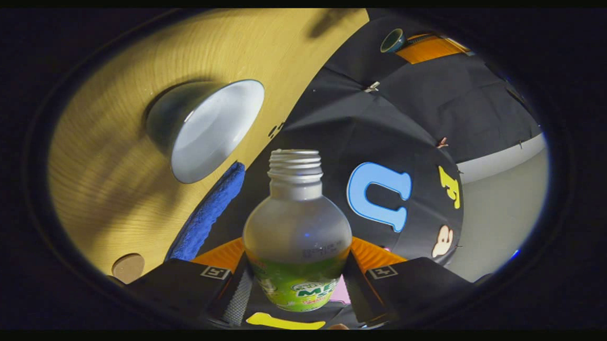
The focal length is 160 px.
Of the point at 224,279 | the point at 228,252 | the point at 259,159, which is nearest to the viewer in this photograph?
the point at 224,279

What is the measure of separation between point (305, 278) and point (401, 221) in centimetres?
59.7

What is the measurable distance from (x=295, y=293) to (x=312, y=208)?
7.4 cm

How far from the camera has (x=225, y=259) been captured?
0.265 feet

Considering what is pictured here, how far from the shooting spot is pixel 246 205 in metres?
0.441

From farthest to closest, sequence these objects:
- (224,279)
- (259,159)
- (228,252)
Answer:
1. (259,159)
2. (228,252)
3. (224,279)

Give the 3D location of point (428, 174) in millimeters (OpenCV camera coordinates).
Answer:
(596, 6, 566)

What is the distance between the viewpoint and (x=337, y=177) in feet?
1.850

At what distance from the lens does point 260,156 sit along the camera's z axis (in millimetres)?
564

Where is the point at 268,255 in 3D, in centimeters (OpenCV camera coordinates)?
(-1.9, 5.3, 7.5)

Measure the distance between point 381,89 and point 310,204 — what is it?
0.776m

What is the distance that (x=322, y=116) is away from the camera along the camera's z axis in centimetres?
64.1

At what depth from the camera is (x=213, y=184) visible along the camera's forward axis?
253 millimetres

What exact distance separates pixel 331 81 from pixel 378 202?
0.638 meters

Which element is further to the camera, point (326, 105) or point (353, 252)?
point (326, 105)

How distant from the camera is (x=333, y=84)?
62.3cm

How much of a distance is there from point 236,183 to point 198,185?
4.99 inches

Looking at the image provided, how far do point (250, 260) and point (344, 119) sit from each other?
2.188 feet

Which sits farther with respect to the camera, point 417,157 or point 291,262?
point 417,157

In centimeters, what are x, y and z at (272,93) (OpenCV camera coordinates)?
(-5.4, -16.2, 25.3)

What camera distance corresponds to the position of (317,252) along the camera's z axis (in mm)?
76

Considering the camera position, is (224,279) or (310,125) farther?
(310,125)

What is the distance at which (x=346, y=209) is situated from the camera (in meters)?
0.495
